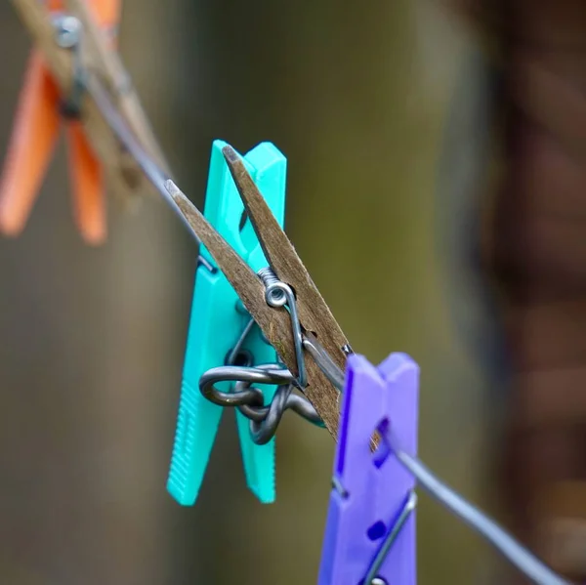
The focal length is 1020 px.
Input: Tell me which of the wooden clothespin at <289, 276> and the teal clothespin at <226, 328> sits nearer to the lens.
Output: the wooden clothespin
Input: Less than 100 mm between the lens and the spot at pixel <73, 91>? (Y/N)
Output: N
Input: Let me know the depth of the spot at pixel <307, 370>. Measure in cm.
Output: about 19.0 cm
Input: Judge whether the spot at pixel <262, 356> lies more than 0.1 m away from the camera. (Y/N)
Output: Y
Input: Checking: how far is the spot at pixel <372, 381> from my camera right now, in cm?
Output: about 16.6 cm
